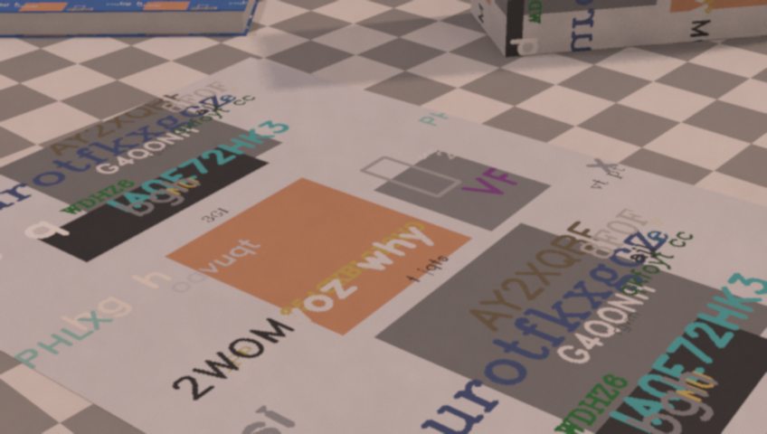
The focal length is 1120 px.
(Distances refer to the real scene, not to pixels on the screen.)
Input: Work out how far the spot at <17, 202> is from the spot at <65, 183>.
Output: 2.0 cm
Input: Does the spot at <65, 183> appear deeper in the image than the spot at <590, 385>? (yes/no)
Output: yes
Input: How far off is the spot at <17, 202> from whoever took this picture?
Output: 39.8 cm
Input: farther from camera: the spot at <332, 333> or the spot at <134, 216>?
Output: the spot at <134, 216>
Input: Need depth of the spot at <704, 190> from the camera.
Output: 39.9 cm
Input: Compute the depth of the spot at <695, 337> in camera coordinates.
Output: 32.2 cm
